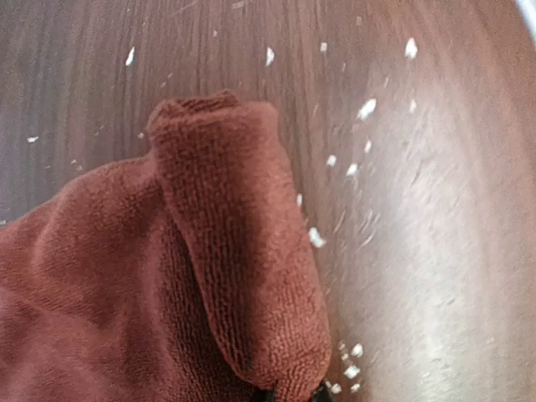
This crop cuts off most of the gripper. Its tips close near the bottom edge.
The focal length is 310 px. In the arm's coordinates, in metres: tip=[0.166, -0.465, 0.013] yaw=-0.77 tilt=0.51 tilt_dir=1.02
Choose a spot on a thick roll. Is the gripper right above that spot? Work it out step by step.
Thick roll: at (249, 263)
Where the gripper would land: (291, 387)
Error right in the picture ≈ -0.011 m
Error up in the picture ≈ 0.042 m
Picture right, in the arm's axes = (cos(yaw), sin(yaw)) = (cos(-0.77), sin(-0.77)) = (0.718, -0.696)
Picture up, in the arm's axes = (-sin(yaw), cos(yaw)) = (0.696, 0.718)
Move = error right × picture right + error up × picture up = -0.011 × (0.718, -0.696) + 0.042 × (0.696, 0.718) = (0.021, 0.038) m
Goal = tip + move = (0.166, -0.465) + (0.021, 0.038) = (0.187, -0.427) m
Length of the move = √(0.021² + 0.038²) = 0.043 m
Lined up (within 0.02 m)? 0.043 ≥ 0.02, so no
